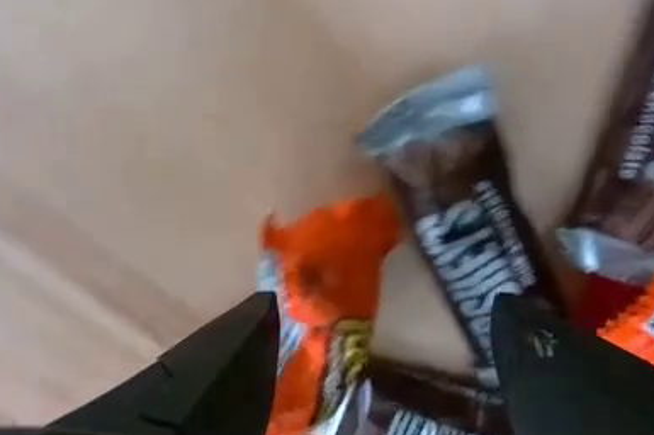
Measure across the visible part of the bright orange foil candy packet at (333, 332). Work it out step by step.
Real size ≈ 4.7 cm
Opposite edges: (326, 207), (338, 407)
Size in pixels = √((338 − 326)² + (407 − 207)²) = 200 px
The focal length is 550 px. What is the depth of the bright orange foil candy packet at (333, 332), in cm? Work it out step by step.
Distance = focal length × real size / size in pixels = 550 × 4.7 / 200 = 12.9 cm
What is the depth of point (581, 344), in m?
0.081
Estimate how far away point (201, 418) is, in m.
0.061
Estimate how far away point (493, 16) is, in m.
0.124
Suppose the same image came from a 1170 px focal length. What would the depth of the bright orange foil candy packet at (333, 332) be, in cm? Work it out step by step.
Distance = focal length × real size / size in pixels = 1170 × 4.7 / 200 = 27.5 cm
